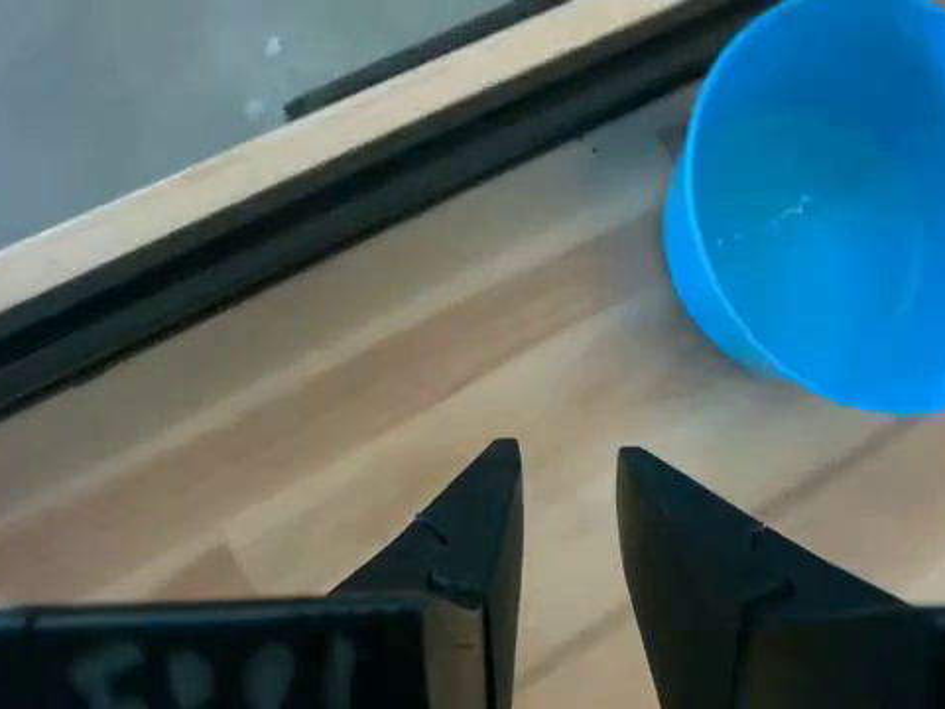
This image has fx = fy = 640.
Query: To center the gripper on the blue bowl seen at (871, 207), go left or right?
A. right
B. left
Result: A.
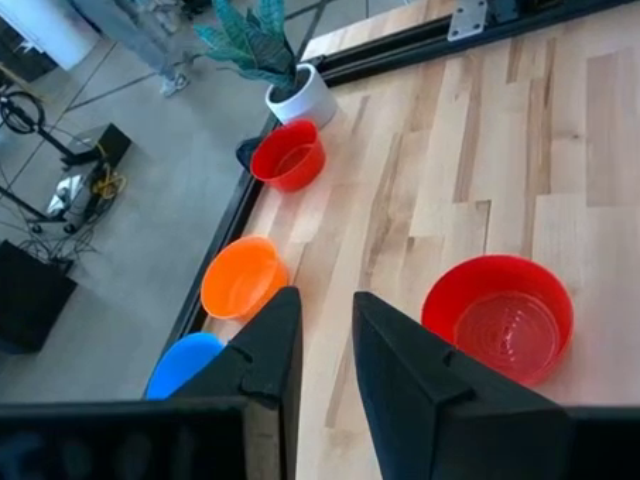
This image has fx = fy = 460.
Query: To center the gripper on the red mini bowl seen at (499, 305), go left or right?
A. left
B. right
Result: B.
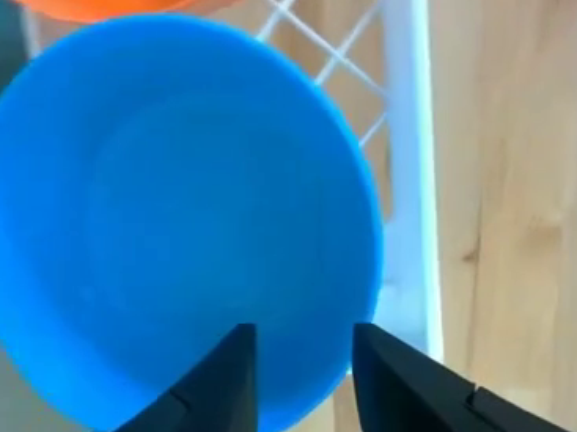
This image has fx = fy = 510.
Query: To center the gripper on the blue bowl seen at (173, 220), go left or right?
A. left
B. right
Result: A.
